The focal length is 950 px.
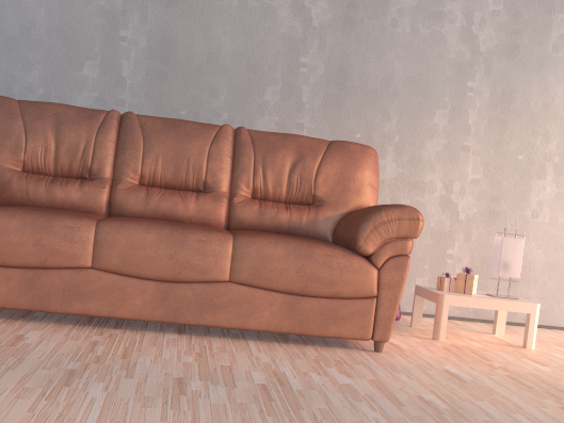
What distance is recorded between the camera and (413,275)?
231 inches

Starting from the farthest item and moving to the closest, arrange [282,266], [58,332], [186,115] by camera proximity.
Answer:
[186,115]
[282,266]
[58,332]

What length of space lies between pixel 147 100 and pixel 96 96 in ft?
0.95

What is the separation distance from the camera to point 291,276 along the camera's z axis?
3994 mm

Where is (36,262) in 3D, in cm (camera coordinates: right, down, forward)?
(-98, 21, 390)

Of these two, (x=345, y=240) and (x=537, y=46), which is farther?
(x=537, y=46)

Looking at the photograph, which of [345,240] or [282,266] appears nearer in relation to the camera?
[282,266]

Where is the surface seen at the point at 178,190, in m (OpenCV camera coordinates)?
(-0.50, -0.10, 4.70)

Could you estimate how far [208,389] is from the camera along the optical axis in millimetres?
2913

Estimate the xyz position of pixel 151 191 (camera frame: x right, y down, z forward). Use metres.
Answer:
(-0.61, -0.09, 4.58)

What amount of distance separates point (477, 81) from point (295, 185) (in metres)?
1.76

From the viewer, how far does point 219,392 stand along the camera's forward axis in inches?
113

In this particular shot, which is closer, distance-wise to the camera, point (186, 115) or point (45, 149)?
point (45, 149)

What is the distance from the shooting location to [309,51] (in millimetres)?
5767

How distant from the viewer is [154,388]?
9.35 feet

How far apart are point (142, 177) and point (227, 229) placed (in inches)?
18.7

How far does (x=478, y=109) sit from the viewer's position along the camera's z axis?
19.3 ft

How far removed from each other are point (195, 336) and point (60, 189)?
3.36ft

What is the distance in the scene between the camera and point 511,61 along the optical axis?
590 centimetres

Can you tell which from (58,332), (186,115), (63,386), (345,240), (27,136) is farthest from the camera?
(186,115)

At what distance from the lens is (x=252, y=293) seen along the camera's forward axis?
4.00m

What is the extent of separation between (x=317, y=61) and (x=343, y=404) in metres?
3.25

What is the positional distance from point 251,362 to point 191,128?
1636 millimetres
